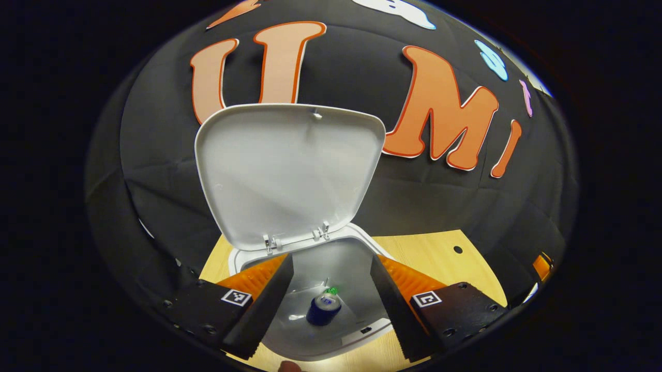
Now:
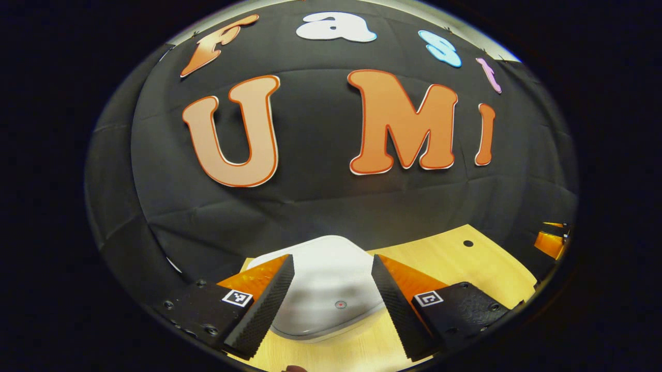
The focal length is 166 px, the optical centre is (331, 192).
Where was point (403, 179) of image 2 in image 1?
[425, 170]
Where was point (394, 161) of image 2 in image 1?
[425, 149]
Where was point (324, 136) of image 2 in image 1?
[358, 100]
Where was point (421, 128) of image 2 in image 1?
[460, 124]
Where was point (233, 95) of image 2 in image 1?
[260, 37]
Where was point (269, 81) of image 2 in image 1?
[313, 26]
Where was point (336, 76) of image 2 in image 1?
[389, 44]
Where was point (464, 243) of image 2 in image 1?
[454, 248]
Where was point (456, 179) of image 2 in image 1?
[469, 184]
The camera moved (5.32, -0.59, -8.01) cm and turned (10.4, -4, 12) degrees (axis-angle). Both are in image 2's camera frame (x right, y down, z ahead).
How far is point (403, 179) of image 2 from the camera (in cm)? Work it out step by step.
Match in image 1: (425, 170)
Lens distortion: too large to triangulate
Depth ~ 47.7 cm
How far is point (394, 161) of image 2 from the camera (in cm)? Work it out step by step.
Match in image 1: (425, 149)
Lens distortion: too large to triangulate
Depth ~ 43.9 cm
